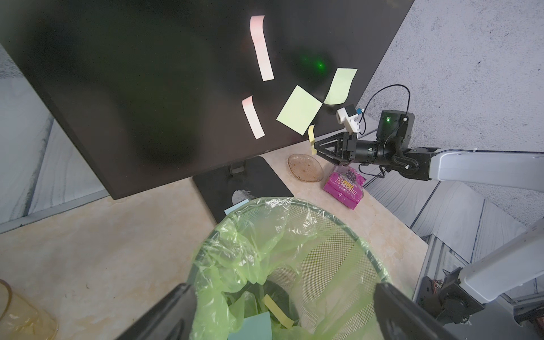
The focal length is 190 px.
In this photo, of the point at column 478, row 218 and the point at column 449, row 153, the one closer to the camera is the point at column 449, row 153.
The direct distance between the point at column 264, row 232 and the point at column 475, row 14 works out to 73 cm.
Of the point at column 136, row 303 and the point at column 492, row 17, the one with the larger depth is the point at column 492, row 17.
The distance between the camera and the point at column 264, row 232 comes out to 26 cm.
